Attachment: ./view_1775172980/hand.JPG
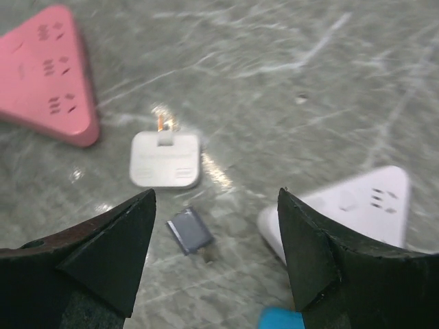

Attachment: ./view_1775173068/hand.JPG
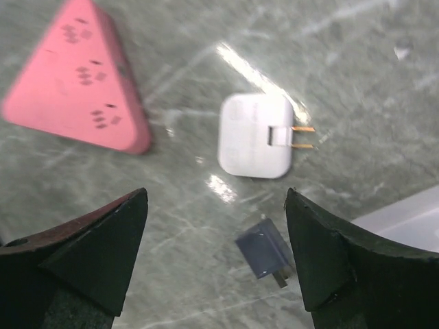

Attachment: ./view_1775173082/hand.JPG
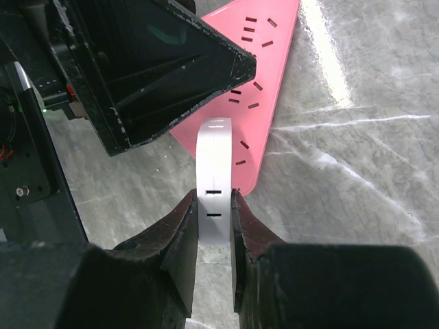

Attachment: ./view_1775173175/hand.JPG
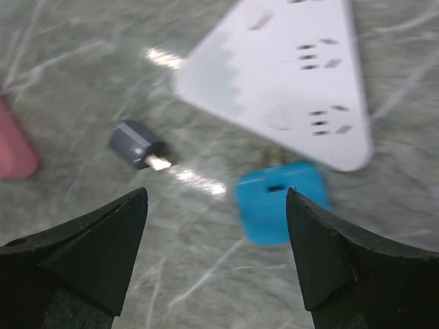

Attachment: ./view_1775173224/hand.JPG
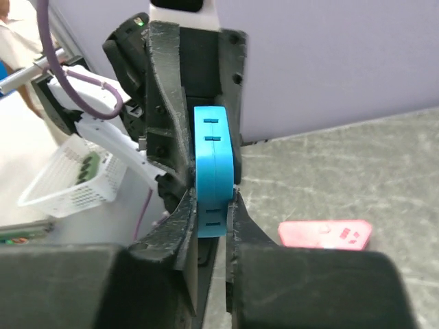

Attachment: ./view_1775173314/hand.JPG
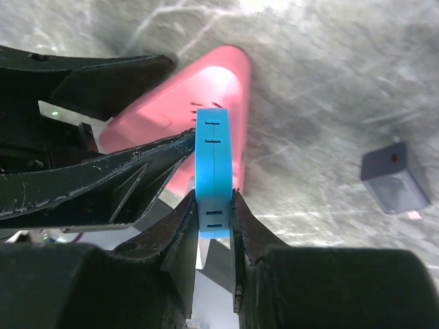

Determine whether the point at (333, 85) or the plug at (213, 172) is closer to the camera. The plug at (213, 172)
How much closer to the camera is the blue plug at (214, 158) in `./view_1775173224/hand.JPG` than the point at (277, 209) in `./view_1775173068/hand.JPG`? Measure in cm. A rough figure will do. 10 centimetres
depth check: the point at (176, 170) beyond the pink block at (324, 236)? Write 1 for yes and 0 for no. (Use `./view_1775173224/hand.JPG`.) 0
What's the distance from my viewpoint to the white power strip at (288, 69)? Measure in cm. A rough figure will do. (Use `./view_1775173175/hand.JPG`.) 17 centimetres
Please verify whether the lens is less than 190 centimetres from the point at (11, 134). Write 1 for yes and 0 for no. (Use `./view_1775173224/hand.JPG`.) 1
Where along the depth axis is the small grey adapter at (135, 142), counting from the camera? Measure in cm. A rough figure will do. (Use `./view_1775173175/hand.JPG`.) 21 centimetres
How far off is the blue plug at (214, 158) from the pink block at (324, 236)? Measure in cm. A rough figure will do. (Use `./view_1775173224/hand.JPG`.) 34 centimetres
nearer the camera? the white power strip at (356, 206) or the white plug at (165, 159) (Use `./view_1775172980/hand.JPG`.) The white power strip
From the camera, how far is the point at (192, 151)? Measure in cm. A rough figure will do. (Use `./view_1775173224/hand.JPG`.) 15 centimetres
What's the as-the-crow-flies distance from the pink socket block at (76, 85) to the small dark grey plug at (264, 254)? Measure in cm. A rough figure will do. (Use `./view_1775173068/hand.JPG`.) 21 centimetres
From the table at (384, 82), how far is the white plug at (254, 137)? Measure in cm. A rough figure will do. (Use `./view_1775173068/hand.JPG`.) 10 centimetres
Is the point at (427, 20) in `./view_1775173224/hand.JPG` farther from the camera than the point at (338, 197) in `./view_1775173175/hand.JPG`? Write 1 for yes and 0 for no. 1
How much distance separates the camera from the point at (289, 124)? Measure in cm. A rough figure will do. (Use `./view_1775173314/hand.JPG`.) 19 centimetres
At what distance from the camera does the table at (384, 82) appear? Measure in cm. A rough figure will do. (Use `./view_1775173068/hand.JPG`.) 20 centimetres
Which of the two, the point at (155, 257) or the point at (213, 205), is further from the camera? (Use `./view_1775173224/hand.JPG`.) The point at (213, 205)
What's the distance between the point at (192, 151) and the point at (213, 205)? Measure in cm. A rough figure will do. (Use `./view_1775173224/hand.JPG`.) 4 centimetres
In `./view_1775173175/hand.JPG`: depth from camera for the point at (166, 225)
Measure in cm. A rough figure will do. 24 centimetres
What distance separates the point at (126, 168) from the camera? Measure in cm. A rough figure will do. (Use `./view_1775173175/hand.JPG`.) 25 centimetres
